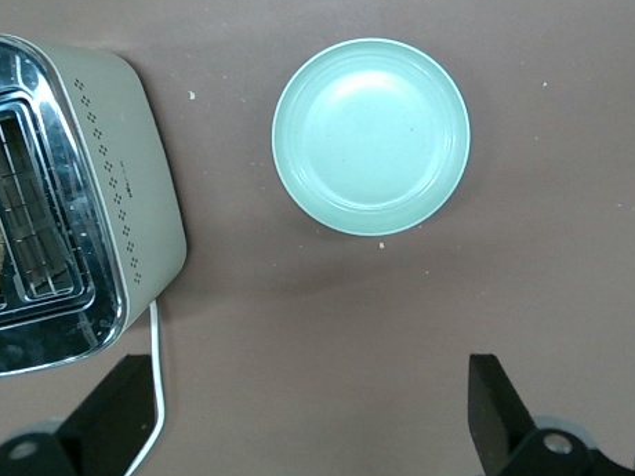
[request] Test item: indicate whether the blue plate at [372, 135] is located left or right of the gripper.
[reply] Right.
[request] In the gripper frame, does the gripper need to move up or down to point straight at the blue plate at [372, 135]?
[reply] Up.
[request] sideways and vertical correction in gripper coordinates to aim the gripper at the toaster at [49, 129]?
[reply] 19.9 cm to the left / 6.8 cm up.
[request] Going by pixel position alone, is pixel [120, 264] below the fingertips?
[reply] No.
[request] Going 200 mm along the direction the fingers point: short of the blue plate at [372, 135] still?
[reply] Yes.
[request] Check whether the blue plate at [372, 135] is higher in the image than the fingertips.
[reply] Yes.
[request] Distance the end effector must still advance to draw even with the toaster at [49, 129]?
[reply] 21.5 cm.
